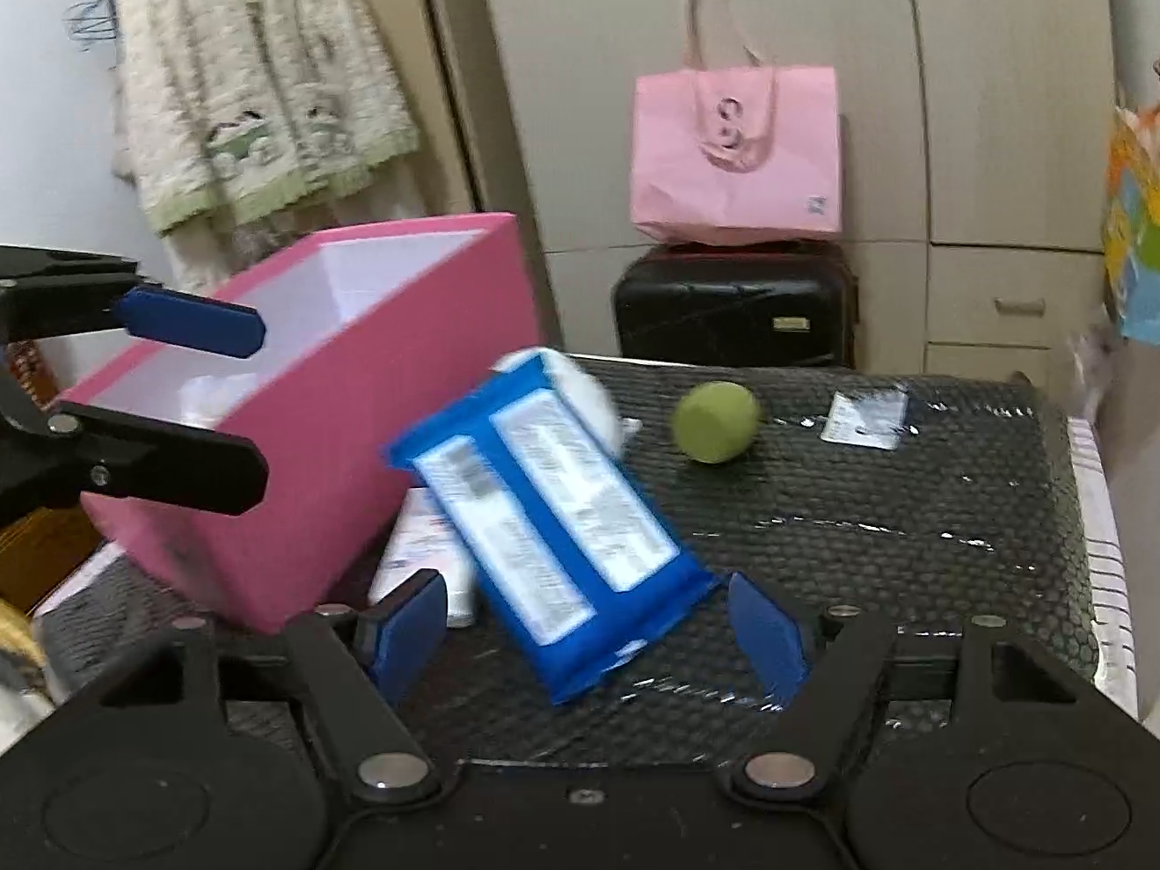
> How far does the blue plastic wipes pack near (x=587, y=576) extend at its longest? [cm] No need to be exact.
roughly 13 cm
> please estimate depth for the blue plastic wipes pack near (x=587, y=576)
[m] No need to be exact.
roughly 0.25 m
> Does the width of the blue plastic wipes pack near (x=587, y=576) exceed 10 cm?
no
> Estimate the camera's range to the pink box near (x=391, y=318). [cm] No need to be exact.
roughly 33 cm
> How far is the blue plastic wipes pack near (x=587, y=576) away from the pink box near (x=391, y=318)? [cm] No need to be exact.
roughly 17 cm
